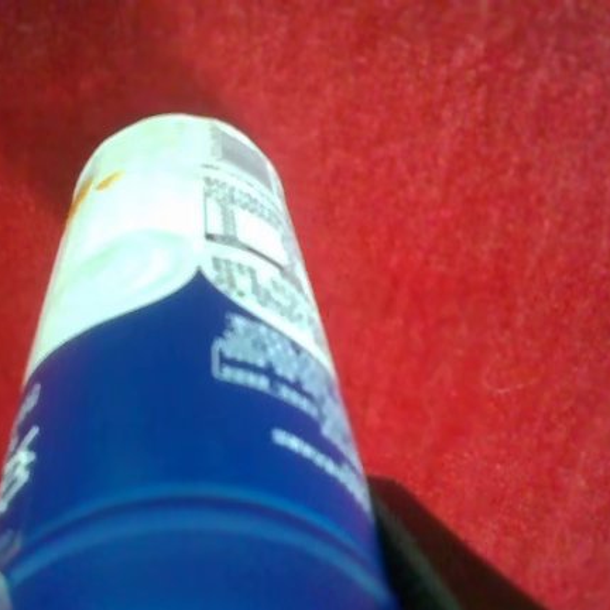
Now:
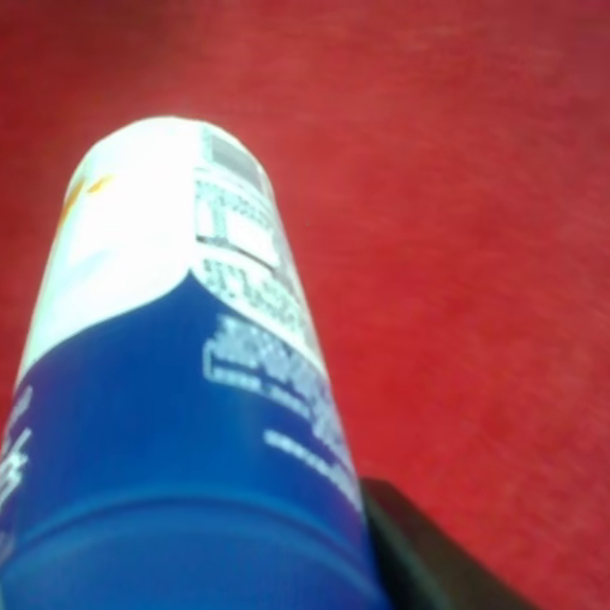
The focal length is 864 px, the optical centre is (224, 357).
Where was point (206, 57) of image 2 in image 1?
out of view
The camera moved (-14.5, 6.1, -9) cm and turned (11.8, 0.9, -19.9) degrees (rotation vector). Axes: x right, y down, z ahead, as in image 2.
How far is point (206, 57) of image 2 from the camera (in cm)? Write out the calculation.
Match in image 1: out of view, so can't triangulate
Estimated depth ≈ 32.6 cm
